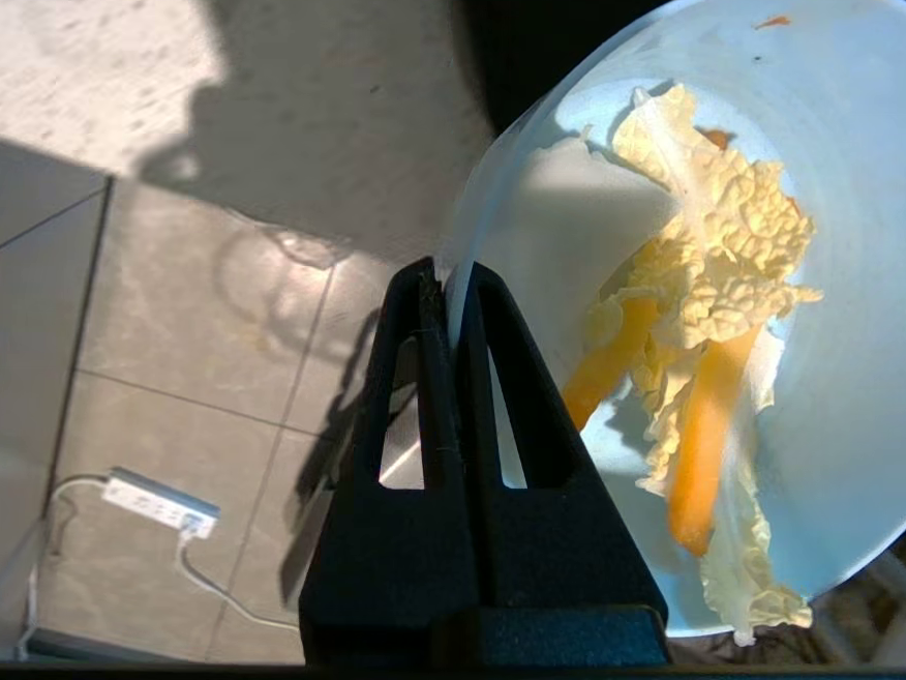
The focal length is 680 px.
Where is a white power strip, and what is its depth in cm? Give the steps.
Pixel: (131, 492)
Opposite edges: (107, 482), (213, 525)
Apparent span = sqrt((213 - 107)^2 + (525 - 482)^2) = 114 px
True span: about 21.3 cm
Depth = focal length * true span / apparent span = 680 * 21.3 / 114 = 127.1 cm
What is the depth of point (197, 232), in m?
1.109
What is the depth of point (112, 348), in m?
1.179
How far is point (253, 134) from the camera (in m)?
0.235
